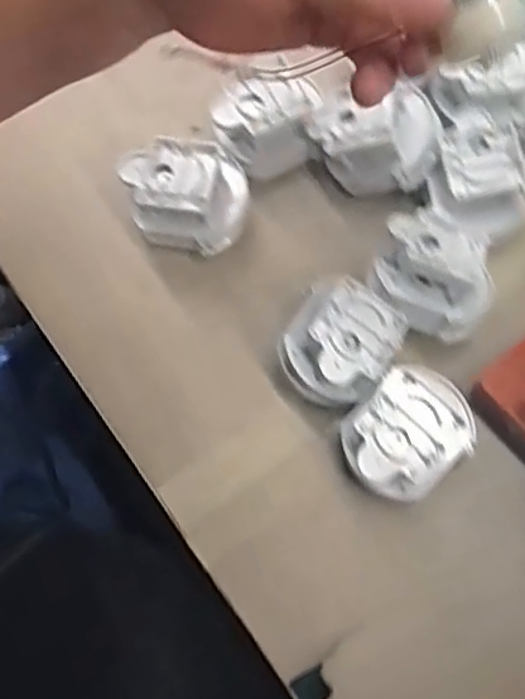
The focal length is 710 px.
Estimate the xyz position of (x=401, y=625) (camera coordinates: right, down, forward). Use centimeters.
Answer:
(7.5, 14.7, 37.4)

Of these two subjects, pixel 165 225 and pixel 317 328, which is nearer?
pixel 317 328

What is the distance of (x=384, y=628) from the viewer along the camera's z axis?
37.4 cm

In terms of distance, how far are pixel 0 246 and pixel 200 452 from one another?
0.616ft

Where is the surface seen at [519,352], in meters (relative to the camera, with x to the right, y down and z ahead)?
(0.142, 0.002, 0.384)

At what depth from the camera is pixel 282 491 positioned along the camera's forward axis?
408 millimetres

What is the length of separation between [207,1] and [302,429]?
0.782ft

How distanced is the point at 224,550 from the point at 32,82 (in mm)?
253

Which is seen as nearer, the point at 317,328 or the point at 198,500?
the point at 317,328

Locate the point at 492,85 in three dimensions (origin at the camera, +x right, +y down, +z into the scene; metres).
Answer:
(0.137, -0.156, 0.413)

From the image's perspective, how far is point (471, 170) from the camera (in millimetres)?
396

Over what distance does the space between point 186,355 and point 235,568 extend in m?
0.133

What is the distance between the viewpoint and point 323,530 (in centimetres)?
40.2

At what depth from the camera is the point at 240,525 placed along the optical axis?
1.317ft

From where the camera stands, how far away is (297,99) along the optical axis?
41.9 cm

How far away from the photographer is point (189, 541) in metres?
0.401

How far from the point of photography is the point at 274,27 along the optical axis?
0.270m

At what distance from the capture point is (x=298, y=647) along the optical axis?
374 millimetres

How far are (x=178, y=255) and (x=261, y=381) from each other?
100 millimetres

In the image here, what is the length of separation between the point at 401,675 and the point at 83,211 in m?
0.332
